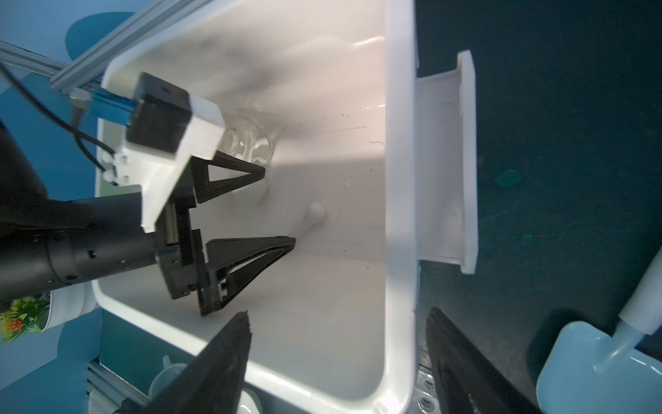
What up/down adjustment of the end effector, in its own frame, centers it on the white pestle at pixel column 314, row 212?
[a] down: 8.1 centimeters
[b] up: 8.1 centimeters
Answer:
[a] down: 8.1 centimeters
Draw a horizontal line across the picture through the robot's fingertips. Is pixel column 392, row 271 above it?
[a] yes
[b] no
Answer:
[a] yes
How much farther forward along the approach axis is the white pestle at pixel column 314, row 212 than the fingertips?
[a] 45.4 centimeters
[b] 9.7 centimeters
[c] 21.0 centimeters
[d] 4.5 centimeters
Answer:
[c] 21.0 centimeters
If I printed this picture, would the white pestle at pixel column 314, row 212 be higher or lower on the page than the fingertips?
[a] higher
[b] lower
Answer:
[a] higher
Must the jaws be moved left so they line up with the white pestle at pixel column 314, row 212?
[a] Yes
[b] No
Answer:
[a] Yes
